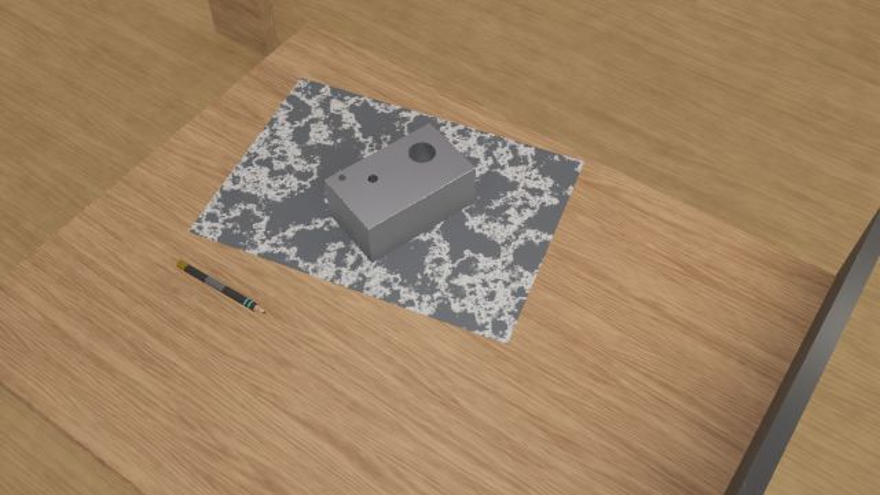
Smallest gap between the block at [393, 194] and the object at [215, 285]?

15.1 cm

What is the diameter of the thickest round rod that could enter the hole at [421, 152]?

3.7 cm

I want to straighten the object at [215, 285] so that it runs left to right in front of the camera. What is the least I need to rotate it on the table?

32°

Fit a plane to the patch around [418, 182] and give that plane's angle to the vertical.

90°

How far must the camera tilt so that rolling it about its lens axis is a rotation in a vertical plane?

54°

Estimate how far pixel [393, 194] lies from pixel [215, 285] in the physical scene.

25.7 cm

